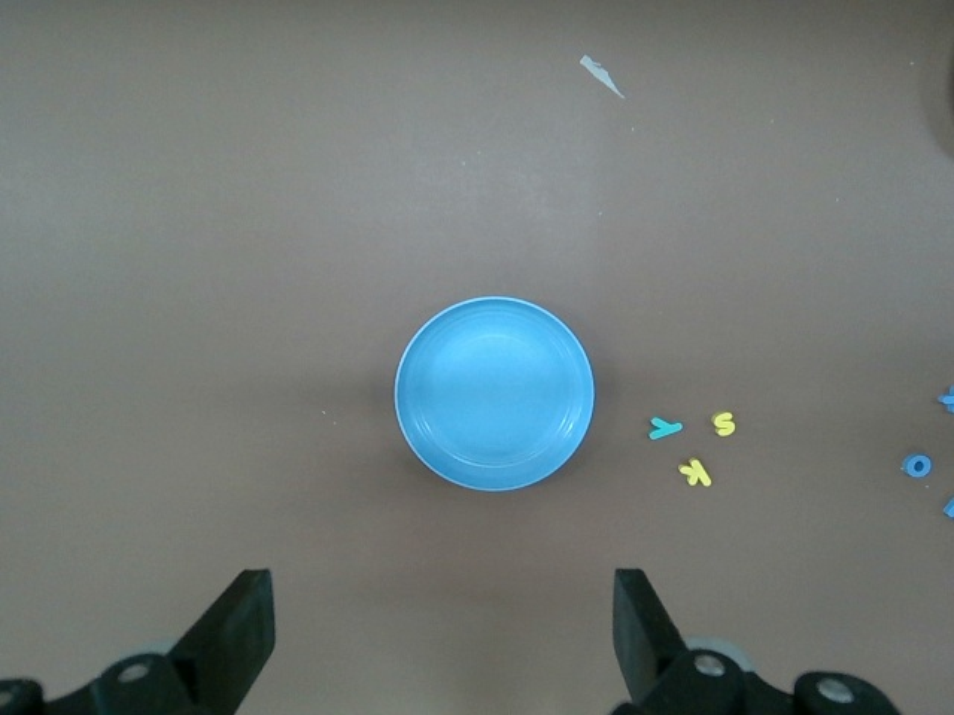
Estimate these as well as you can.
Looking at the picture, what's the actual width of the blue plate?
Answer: 0.197 m.
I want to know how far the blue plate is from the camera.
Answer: 0.594 m.
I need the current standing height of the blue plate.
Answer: 0.021 m.
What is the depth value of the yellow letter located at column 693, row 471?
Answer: 0.610 m.
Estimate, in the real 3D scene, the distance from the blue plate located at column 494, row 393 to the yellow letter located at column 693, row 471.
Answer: 0.228 m.
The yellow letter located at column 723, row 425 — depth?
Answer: 0.602 m.
